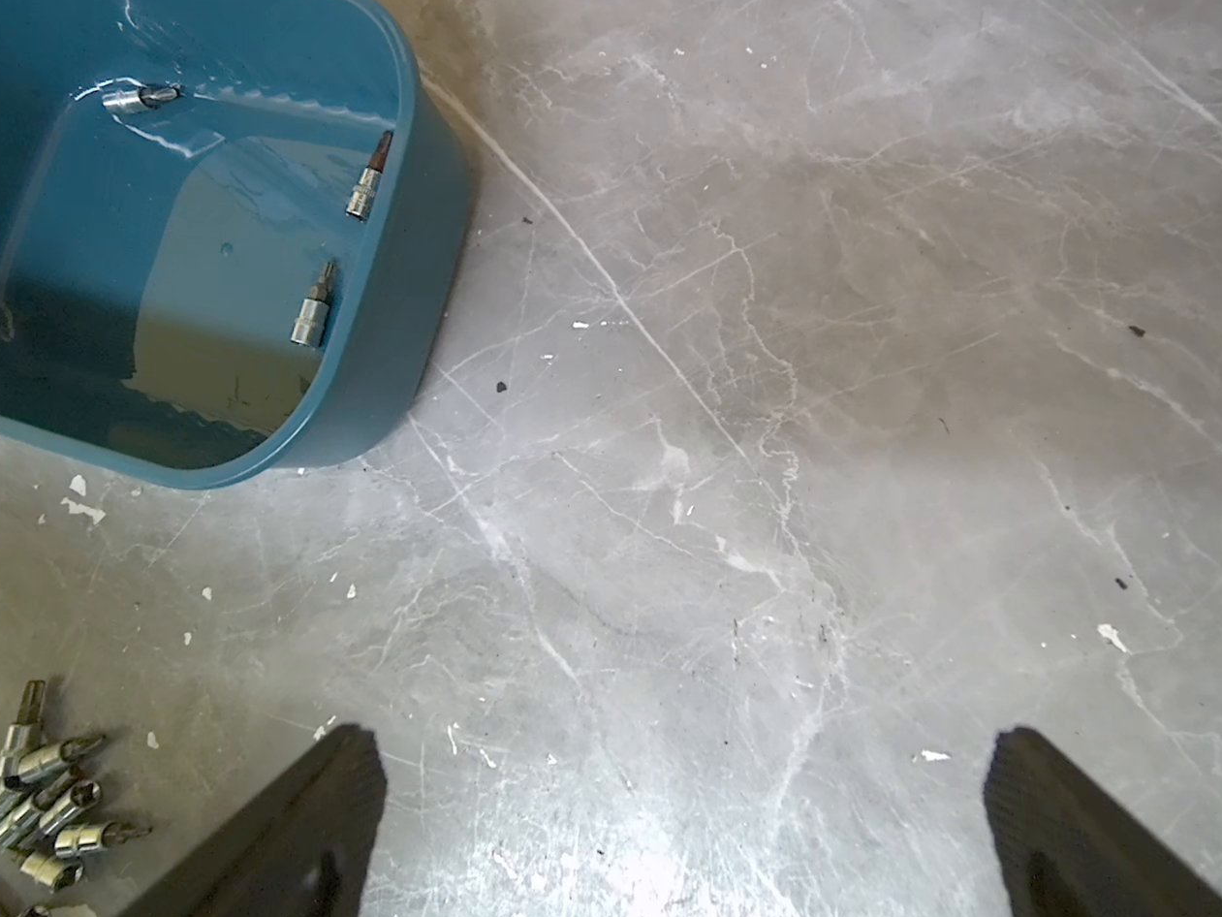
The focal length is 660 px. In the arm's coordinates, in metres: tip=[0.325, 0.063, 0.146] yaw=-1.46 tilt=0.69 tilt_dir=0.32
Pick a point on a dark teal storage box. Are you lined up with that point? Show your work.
Dark teal storage box: pixel (54, 267)
Going straight down, the gripper lands at: (738, 628)
Error right in the picture ≈ -0.315 m
Error up in the picture ≈ 0.141 m
Picture right, in the arm's axes = (cos(yaw), sin(yaw)) = (cos(-1.46), sin(-1.46)) = (0.111, -0.994)
Picture up, in the arm's axes = (-sin(yaw), cos(yaw)) = (0.994, 0.111)
Move = error right × picture right + error up × picture up = -0.315 × (0.111, -0.994) + 0.141 × (0.994, 0.111) = (0.105, 0.329) m
New position = tip + move = (0.325, 0.063) + (0.105, 0.329) = (0.430, 0.392) m
Length of the move = √(0.105² + 0.329²) = 0.345 m
Lined up (within 0.02 m)? 0.345 ≥ 0.02, so no
